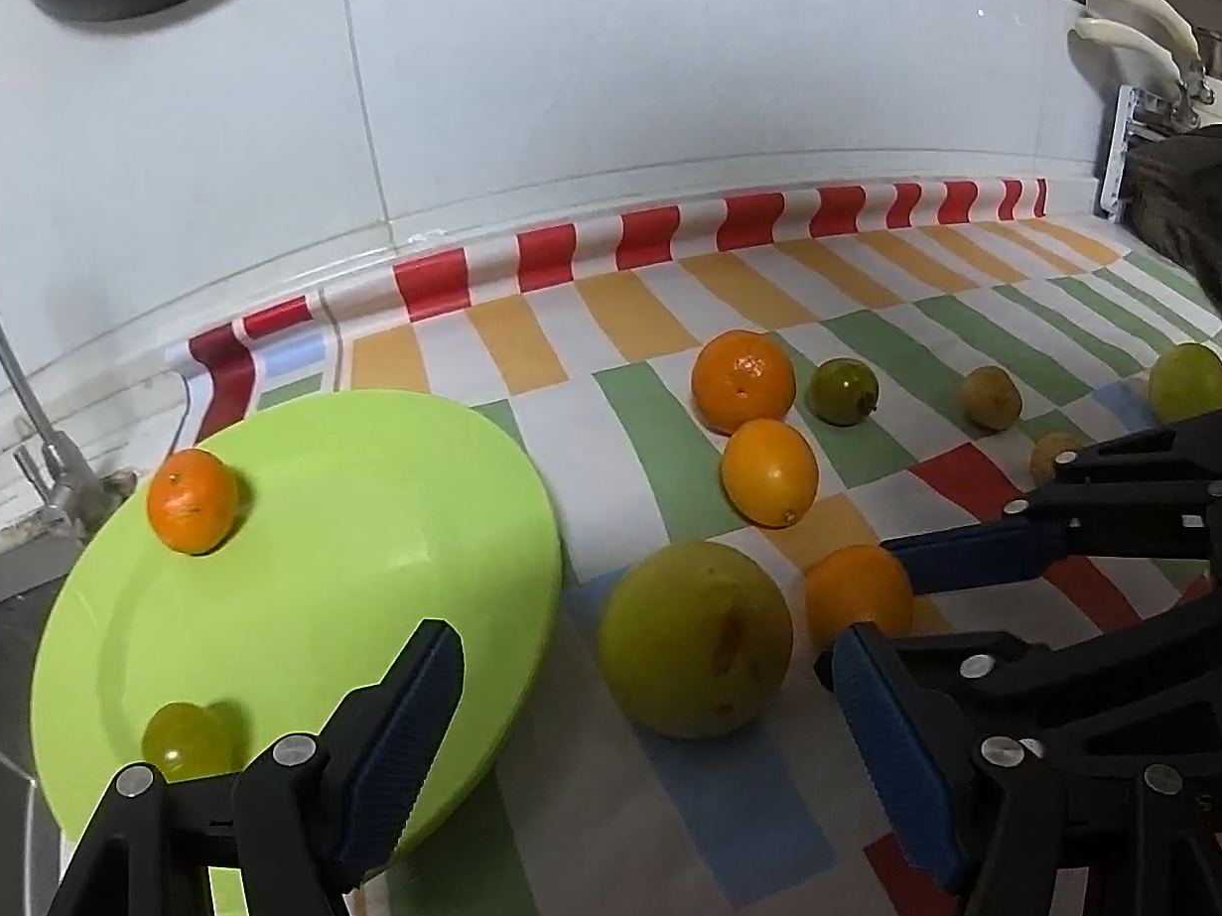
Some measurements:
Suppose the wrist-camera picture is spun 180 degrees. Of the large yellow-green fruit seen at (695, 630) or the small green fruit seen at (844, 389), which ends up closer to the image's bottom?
the small green fruit
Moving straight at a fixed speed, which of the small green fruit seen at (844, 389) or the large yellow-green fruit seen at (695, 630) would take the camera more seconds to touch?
the small green fruit
